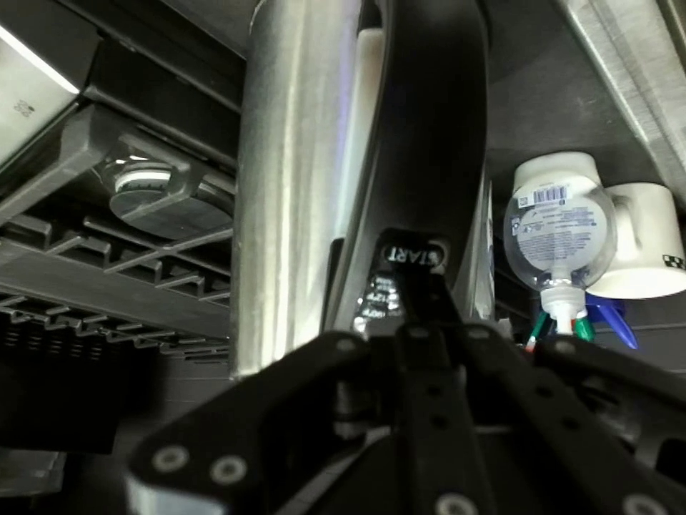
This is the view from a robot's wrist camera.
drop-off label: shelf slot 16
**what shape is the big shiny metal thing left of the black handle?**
It's roughly a cylinder with smooth sides.

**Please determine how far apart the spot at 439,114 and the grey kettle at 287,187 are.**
About 123 millimeters apart.

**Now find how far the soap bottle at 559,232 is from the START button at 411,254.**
It comes to 299 millimeters.

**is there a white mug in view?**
Yes, on the right

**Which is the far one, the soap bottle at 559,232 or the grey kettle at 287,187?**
It's the soap bottle.

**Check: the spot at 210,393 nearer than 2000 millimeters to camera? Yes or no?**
yes

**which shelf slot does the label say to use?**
It says shelf slot 16.

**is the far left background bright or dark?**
Dark

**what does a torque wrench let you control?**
How tight a fastener gets

